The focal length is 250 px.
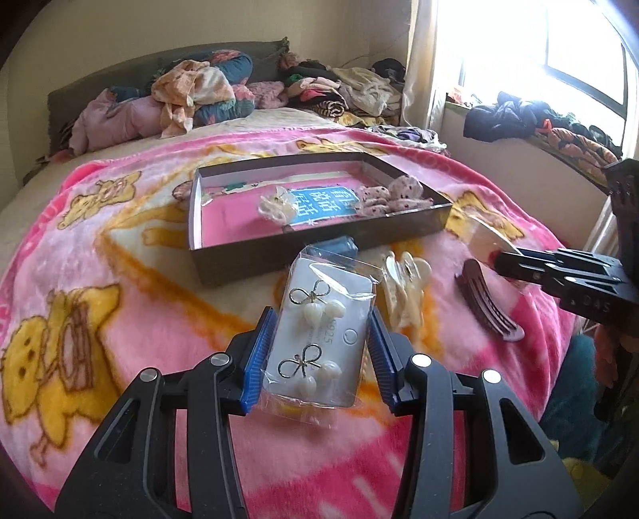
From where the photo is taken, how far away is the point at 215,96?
35.62 inches

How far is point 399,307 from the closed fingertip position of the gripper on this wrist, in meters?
0.081

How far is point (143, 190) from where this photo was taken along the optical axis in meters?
0.352

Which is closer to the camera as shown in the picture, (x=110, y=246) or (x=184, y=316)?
(x=184, y=316)

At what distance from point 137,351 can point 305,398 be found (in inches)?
5.36

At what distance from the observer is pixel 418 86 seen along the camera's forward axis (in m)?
1.441

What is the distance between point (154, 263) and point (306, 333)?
203 millimetres

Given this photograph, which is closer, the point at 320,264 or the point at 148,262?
the point at 320,264

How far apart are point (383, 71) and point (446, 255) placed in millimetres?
2138

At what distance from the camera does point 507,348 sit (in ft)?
0.542

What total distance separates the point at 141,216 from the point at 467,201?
1.796ft

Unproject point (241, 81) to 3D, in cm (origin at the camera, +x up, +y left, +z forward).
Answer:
(98.4, 44.0, 110.0)

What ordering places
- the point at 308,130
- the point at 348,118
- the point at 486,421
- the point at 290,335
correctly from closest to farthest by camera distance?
the point at 486,421 < the point at 290,335 < the point at 308,130 < the point at 348,118

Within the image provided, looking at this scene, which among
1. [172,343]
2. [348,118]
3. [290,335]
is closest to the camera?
[290,335]

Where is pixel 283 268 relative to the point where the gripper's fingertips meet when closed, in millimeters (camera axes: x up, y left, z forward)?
(22, 32, 90)

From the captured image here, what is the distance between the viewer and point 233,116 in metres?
1.039

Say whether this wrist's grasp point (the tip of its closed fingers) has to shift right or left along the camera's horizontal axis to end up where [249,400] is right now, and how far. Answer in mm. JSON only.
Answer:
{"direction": "left", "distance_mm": 22}

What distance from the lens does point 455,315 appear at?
0.653 feet

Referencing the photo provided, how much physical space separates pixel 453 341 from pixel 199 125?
122.8cm

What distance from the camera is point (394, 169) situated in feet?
1.218

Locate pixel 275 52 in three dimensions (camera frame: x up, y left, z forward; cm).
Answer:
(166.3, 36.0, 150.4)

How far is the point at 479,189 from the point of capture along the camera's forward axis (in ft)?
1.378

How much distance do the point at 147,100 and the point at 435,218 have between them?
130.1 centimetres

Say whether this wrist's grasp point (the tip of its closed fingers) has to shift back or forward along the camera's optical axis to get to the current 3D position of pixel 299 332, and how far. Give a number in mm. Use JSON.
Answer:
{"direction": "back", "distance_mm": 35}

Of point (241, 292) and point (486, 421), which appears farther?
point (241, 292)

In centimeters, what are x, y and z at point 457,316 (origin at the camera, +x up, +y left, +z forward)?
(-5.8, -12.8, 19.8)

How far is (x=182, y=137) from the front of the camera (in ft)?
2.508
